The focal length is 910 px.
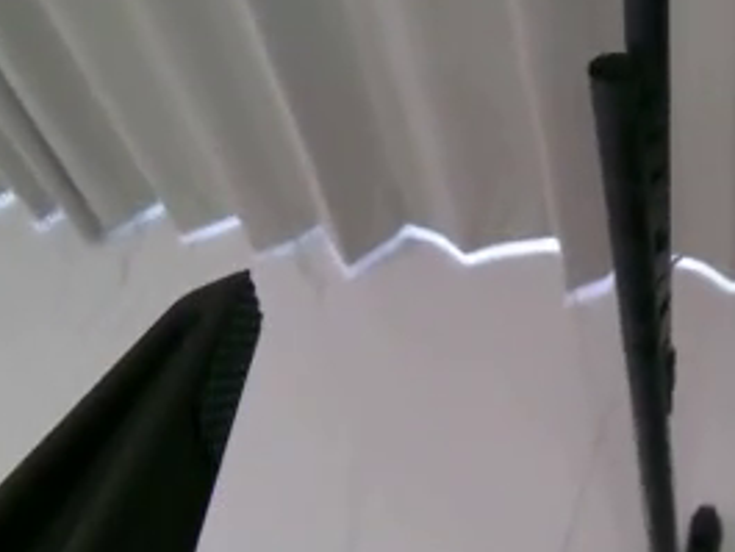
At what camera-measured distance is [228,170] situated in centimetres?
151.2

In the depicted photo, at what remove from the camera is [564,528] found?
1067 mm

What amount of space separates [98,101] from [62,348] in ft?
1.339

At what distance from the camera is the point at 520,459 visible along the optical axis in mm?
1163

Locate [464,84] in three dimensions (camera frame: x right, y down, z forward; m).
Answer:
(0.142, -0.268, 1.267)

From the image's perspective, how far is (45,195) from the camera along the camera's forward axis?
1794 mm

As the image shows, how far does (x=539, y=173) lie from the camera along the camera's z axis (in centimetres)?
132.9

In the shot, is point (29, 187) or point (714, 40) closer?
point (714, 40)

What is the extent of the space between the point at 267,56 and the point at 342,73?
108mm

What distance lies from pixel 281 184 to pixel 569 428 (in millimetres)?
654

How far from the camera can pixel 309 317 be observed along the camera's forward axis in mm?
1473

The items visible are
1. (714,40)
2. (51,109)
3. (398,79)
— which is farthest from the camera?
(51,109)

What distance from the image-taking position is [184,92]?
1431 mm

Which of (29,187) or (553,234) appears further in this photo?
(29,187)

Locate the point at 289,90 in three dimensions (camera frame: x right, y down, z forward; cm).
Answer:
(-10.2, -26.5, 134.2)

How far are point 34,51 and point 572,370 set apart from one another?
984mm

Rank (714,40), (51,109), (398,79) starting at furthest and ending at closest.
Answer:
(51,109), (398,79), (714,40)

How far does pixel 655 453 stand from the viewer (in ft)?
1.770

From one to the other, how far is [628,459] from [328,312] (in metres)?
0.565

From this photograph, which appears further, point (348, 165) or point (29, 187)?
point (29, 187)

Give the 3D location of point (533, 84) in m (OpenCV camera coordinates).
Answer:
(0.223, -0.252, 1.172)

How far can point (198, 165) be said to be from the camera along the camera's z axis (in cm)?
159.0

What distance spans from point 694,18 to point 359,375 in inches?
27.04
